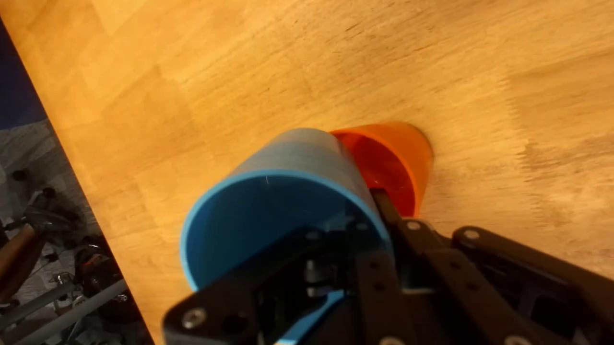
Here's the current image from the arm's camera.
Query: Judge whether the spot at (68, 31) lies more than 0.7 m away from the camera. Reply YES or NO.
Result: NO.
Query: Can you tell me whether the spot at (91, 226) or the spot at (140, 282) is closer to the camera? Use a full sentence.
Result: Comparing how far the spot at (91, 226) and the spot at (140, 282) are from the camera, the nearer is the spot at (140, 282).
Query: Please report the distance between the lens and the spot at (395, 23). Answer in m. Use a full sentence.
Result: The distance between the lens and the spot at (395, 23) is 0.242 m.
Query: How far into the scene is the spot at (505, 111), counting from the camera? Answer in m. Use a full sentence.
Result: Looking through the camera, the spot at (505, 111) is about 0.224 m away.
